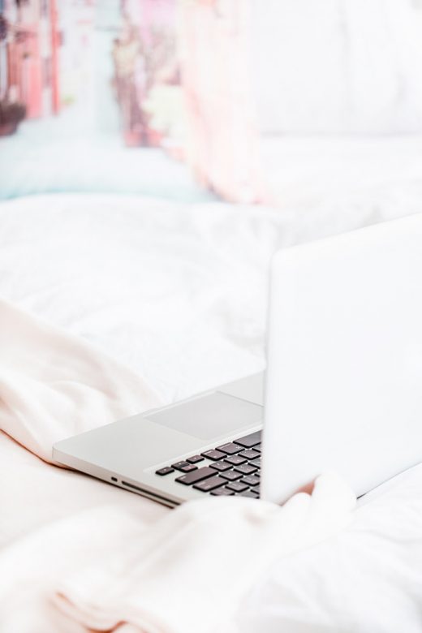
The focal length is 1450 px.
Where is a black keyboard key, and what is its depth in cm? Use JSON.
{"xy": [195, 475], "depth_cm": 131.4}
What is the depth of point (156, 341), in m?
1.898
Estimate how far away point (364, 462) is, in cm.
130.9
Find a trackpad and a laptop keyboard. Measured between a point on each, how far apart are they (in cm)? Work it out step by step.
Trackpad: at (209, 415), depth ~ 149.5 cm
Laptop keyboard: at (222, 468), depth ~ 133.7 cm
Gap across the image ~ 4.0 cm
Depth gap = 149.5 - 133.7 = 15.8 cm
Distance = sqrt(gap across the image**2 + depth gap**2) = sqrt(4.0**2 + 15.8**2) = 16.3 cm
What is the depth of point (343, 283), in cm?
121.1
